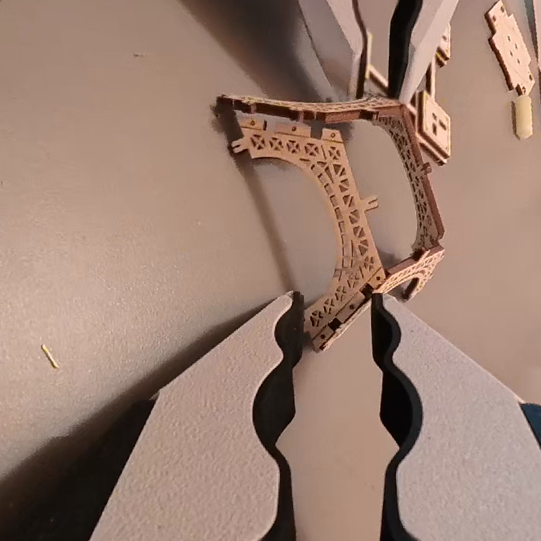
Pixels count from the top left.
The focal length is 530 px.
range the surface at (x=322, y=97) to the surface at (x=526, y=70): 23 cm.
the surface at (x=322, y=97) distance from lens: 20 cm.
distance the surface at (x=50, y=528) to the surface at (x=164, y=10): 14 cm.
